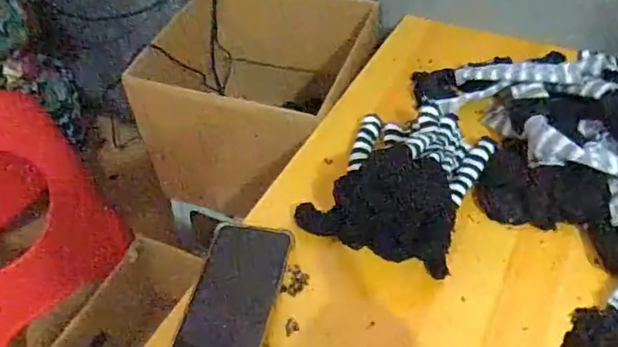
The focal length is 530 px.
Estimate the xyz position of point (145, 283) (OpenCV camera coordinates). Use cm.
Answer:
(-28.7, 19.3, 93.6)

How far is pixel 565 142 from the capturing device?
1.658 feet

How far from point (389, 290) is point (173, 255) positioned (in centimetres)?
59.2

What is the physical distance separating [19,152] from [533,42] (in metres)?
0.731

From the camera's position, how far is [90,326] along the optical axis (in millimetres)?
871

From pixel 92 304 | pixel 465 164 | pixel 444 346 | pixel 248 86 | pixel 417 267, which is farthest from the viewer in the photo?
pixel 248 86

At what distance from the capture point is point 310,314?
0.468 meters

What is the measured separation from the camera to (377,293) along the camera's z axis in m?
0.478

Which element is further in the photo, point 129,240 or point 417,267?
point 129,240

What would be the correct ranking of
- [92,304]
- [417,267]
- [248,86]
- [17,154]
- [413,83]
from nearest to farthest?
[417,267], [413,83], [17,154], [92,304], [248,86]

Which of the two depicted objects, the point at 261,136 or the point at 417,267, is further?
the point at 261,136

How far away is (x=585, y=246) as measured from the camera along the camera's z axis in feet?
1.628

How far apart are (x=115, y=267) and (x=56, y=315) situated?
0.376 feet

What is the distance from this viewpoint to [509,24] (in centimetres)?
73.0

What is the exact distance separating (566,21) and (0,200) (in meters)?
0.811

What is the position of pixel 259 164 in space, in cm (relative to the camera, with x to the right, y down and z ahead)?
(-7.9, -1.4, 85.4)

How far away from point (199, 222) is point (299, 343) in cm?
58.1

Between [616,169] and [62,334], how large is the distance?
0.805 m

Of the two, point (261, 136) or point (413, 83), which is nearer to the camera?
point (413, 83)

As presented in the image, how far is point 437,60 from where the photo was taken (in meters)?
0.716

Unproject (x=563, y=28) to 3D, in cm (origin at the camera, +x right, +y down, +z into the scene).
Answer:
(33.6, -19.2, 70.2)

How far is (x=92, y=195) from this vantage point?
0.875 meters

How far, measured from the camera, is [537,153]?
529 millimetres
